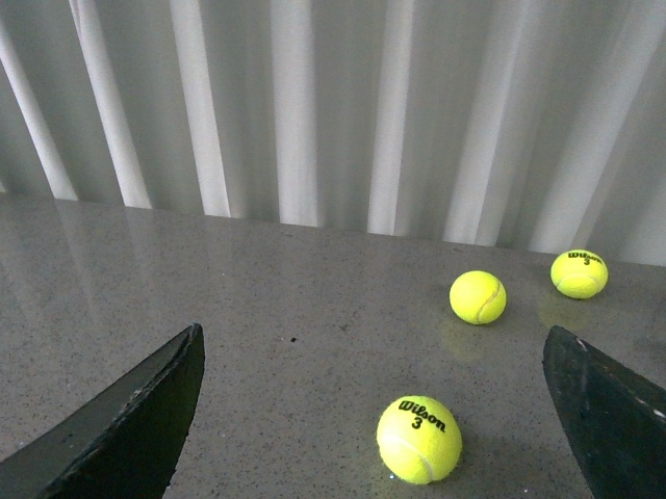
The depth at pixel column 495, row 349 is nineteen inches.
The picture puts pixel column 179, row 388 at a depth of three inches.
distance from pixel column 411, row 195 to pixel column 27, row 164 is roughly twenty-eight inches
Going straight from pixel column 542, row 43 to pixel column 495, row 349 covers fifteen inches.
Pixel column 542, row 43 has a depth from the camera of twenty-one inches.
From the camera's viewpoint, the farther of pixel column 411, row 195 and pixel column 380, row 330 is pixel column 411, row 195.
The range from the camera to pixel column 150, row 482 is three inches.
